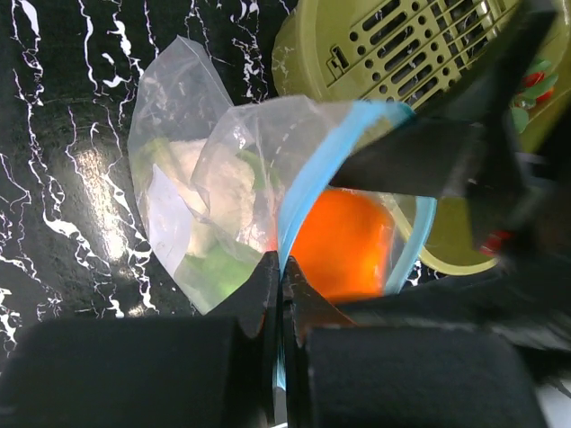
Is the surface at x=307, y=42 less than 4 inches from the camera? Nope.
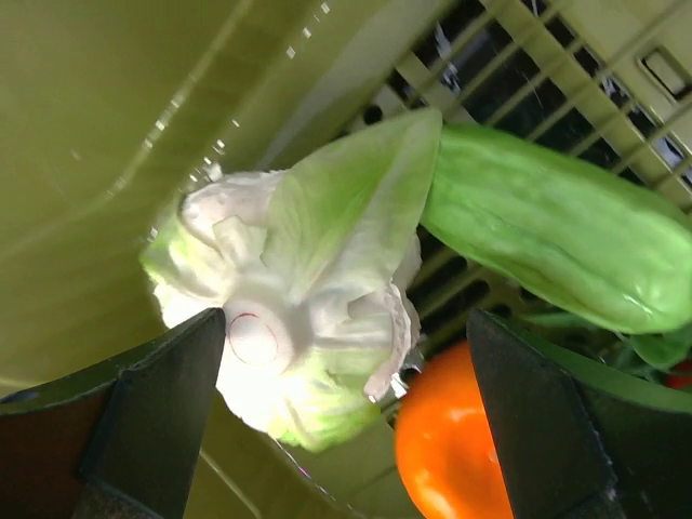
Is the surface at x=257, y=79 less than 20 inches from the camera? Yep.
